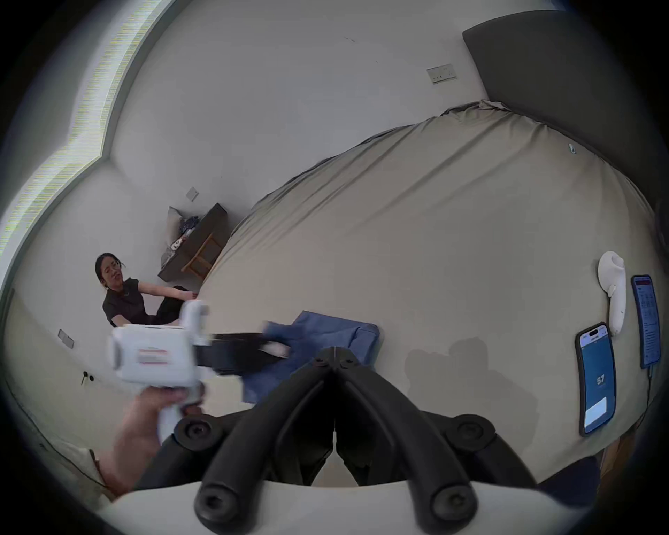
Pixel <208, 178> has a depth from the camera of 138cm.
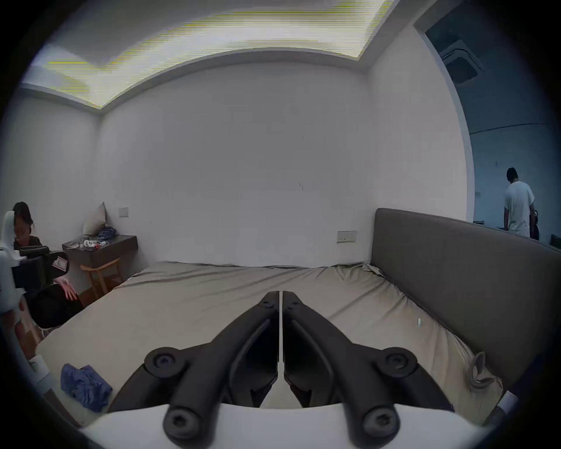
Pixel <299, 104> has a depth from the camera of 112cm.
